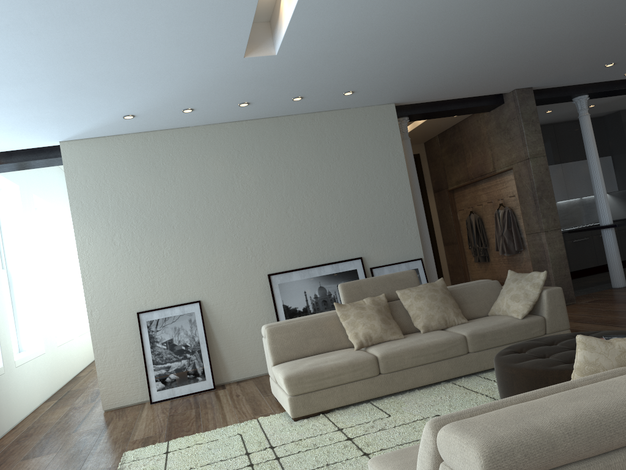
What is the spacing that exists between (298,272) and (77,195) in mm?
2628

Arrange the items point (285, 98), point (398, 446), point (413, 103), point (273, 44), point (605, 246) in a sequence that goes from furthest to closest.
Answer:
1. point (605, 246)
2. point (413, 103)
3. point (285, 98)
4. point (273, 44)
5. point (398, 446)

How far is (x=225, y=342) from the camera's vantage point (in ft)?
20.4

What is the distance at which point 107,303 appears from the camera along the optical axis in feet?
19.6

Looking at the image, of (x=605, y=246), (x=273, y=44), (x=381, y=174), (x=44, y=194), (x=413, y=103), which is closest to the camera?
(x=273, y=44)

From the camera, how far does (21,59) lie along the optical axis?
389 cm

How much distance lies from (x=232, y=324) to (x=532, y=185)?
4.40m

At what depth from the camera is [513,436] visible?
1342mm

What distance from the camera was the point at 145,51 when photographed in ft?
13.5

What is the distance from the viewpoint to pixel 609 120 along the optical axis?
35.4 ft

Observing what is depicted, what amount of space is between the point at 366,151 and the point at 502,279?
11.3ft

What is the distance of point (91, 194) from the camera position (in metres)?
6.02

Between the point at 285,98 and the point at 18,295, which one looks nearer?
the point at 285,98

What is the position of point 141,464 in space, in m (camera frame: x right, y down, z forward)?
(-1.20, 1.60, 3.80)

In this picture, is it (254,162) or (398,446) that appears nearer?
(398,446)

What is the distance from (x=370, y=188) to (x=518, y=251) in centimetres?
273

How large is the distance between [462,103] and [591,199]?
5228 mm

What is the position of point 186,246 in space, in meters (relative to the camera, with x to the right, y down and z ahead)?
(-1.45, 0.13, 6.21)

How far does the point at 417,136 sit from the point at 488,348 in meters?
5.63

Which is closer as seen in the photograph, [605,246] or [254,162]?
[254,162]

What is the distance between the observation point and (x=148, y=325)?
6003 millimetres

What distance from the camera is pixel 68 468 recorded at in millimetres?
4072

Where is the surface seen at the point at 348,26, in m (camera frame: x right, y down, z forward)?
(0.28, -1.67, 4.34)
